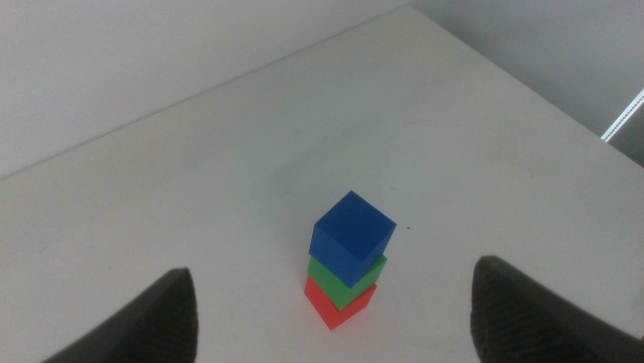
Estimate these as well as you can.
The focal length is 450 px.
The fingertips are 34.9 cm off the table.
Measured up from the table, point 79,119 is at 5.6 cm.
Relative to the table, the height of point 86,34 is 15.8 cm.
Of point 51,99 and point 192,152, point 192,152 is lower.
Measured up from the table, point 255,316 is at 0.0 cm.
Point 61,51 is 14.7 cm above the table.
